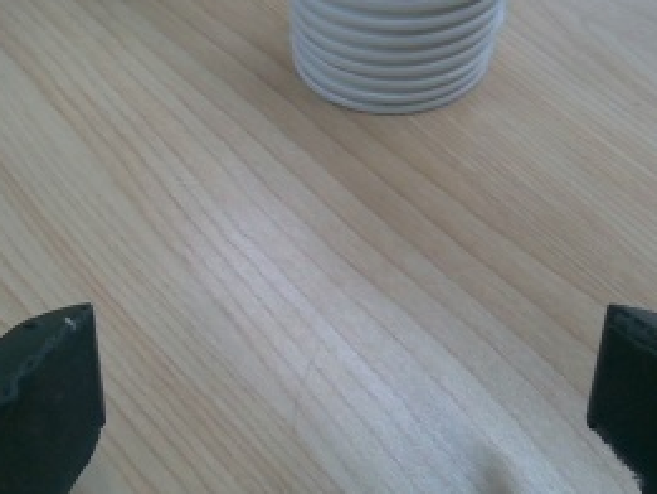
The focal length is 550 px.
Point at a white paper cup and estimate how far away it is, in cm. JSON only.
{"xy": [391, 49], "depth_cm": 16.5}
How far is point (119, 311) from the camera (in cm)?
15.3
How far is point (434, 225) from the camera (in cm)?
16.1
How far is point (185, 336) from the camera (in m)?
0.148
